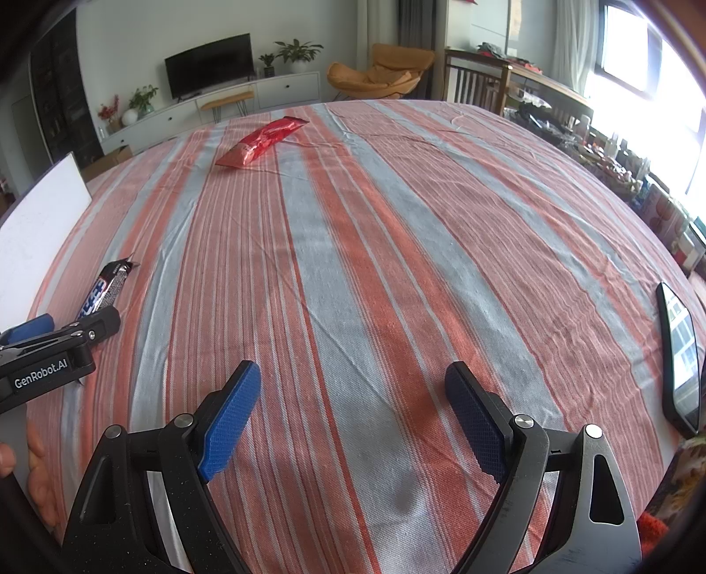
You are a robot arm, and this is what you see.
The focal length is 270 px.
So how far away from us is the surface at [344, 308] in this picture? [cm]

14 centimetres from the camera.

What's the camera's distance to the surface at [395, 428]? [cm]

It's roughly 10 centimetres from the lens.

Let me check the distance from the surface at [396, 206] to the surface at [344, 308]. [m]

approx 0.10 metres

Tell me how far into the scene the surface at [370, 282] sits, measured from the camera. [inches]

6 inches from the camera.

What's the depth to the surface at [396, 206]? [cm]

Roughly 20 centimetres.

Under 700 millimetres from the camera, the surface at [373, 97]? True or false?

False

